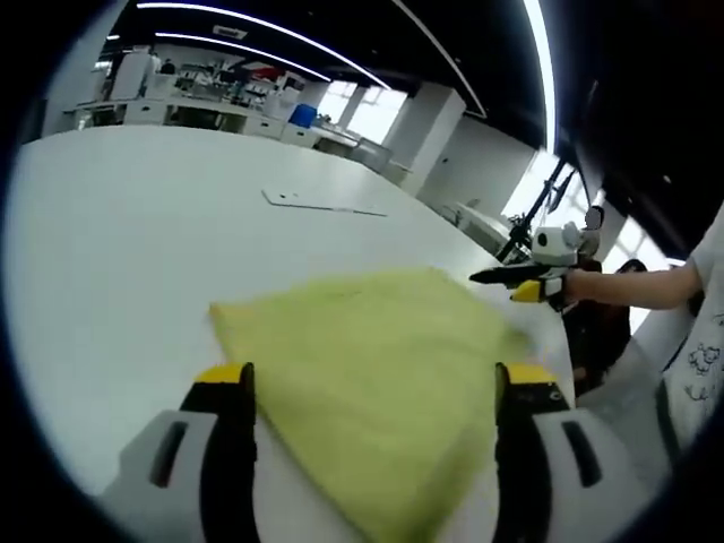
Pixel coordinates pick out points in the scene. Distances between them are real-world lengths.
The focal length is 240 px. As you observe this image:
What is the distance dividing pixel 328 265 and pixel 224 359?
0.557 ft

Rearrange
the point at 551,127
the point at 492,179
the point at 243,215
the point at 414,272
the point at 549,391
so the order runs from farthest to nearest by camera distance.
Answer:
the point at 492,179, the point at 551,127, the point at 414,272, the point at 243,215, the point at 549,391

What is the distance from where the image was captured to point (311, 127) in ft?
7.96

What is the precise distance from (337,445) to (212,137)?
2.632 feet

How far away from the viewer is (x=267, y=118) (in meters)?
1.75

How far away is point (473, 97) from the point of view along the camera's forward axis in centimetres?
344.6

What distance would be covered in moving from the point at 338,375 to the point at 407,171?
401.7 centimetres

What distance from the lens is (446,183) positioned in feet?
16.09

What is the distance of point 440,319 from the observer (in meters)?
0.28

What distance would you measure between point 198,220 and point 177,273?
0.323ft

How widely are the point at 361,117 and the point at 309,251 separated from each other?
21.515 ft

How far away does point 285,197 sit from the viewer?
0.38 m

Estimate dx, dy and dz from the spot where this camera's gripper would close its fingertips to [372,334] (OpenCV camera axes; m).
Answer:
(0.002, 0.012, 0.080)

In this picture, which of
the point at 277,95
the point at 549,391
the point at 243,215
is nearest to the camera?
the point at 549,391

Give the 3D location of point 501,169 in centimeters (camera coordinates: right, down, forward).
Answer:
(266.8, -196.1, 414.6)

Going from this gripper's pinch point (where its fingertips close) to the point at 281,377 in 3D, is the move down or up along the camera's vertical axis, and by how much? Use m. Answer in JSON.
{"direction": "down", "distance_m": 0.022}

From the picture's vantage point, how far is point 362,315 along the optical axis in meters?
0.22

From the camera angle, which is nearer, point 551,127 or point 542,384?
point 542,384

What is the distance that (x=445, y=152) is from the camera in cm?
483.6

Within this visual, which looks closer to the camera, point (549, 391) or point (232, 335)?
point (549, 391)

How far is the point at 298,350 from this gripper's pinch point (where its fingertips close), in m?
0.06

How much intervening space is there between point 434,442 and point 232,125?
279.1 centimetres

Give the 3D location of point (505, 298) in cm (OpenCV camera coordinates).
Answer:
(30.5, 8.0, 48.7)

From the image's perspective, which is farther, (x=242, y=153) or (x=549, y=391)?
(x=242, y=153)

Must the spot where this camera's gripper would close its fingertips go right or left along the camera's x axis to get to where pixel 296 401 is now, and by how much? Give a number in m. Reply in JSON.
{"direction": "left", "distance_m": 0.044}

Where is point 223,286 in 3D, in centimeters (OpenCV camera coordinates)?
(-12.8, 2.0, 17.4)

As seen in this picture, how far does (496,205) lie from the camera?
14.128 ft
